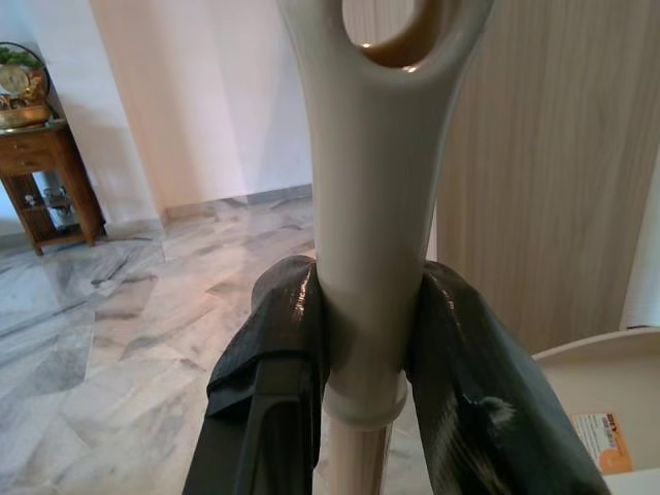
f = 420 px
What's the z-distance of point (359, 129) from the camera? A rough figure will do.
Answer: Point (359, 129) appears at a camera distance of 6 cm.
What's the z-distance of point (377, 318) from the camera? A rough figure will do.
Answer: Point (377, 318) appears at a camera distance of 8 cm.
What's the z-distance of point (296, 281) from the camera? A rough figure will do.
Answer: Point (296, 281) appears at a camera distance of 8 cm.
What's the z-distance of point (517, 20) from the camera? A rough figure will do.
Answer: Point (517, 20) appears at a camera distance of 68 cm.
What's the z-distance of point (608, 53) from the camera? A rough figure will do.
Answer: Point (608, 53) appears at a camera distance of 73 cm.
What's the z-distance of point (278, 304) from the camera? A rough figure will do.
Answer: Point (278, 304) appears at a camera distance of 7 cm.
